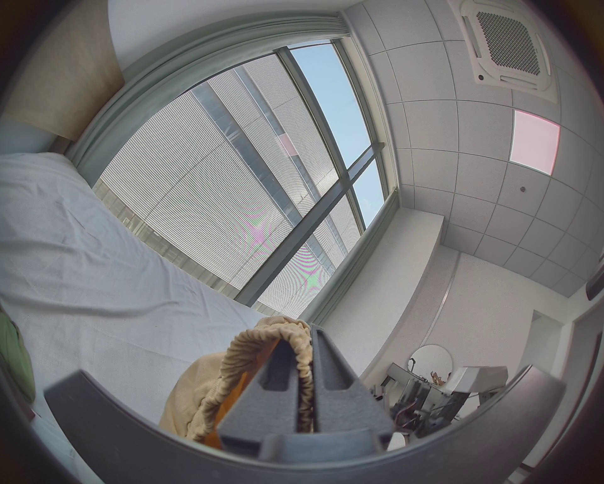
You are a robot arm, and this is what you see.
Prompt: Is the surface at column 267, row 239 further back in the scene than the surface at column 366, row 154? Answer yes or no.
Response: no

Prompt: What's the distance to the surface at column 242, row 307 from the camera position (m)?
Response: 1.14 m

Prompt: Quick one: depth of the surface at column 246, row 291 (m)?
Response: 1.35 m

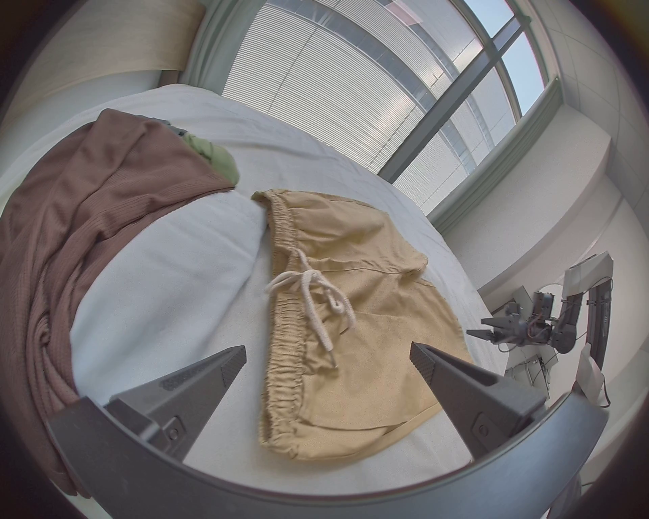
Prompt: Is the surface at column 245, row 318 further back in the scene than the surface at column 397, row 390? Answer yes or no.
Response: no

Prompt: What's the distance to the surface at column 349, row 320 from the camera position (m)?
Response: 0.18 m

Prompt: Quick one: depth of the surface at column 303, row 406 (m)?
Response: 0.12 m

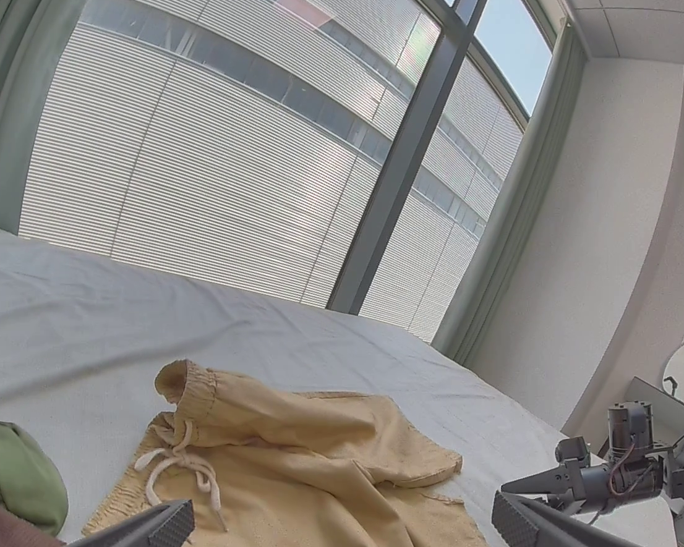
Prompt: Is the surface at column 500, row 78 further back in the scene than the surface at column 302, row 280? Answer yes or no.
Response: yes

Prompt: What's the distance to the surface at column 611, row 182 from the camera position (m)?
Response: 1.73 m

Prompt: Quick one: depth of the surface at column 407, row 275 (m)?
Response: 1.72 m

